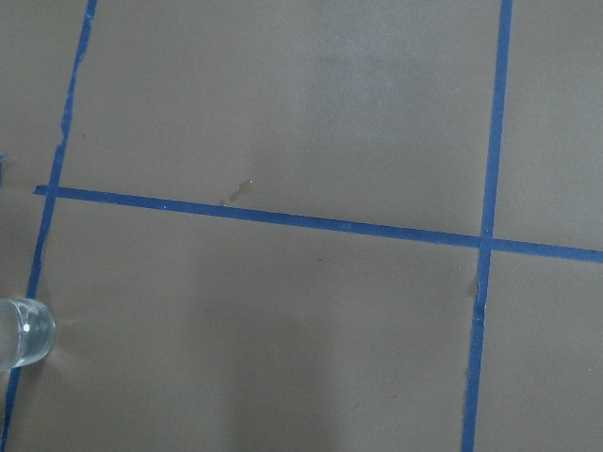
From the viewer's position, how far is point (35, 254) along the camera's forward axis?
0.41 metres

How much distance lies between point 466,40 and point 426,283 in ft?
0.74

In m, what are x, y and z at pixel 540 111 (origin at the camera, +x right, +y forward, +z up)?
(0.211, 0.387, 0.101)

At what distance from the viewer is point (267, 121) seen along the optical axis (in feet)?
1.33

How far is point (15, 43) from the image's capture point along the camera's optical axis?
43.8 cm

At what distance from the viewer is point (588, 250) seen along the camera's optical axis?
0.37 m

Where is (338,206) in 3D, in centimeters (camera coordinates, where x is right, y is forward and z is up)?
(3.2, 39.1, 1.6)

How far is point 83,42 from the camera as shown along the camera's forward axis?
1.416ft

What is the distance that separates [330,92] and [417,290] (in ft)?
0.64

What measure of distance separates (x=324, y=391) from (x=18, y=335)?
258mm

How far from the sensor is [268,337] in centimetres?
38.3

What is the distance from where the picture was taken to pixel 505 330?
36.8 centimetres

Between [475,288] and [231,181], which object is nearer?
[475,288]

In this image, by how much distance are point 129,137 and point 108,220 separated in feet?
0.27

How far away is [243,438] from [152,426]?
0.269 ft

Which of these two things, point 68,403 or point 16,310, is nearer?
point 16,310

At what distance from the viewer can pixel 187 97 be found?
41.6 centimetres

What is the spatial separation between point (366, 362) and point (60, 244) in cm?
30.1

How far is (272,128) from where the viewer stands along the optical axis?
405 mm

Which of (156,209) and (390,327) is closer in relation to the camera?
(390,327)

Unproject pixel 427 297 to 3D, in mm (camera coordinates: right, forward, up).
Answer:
(107, 376, -63)
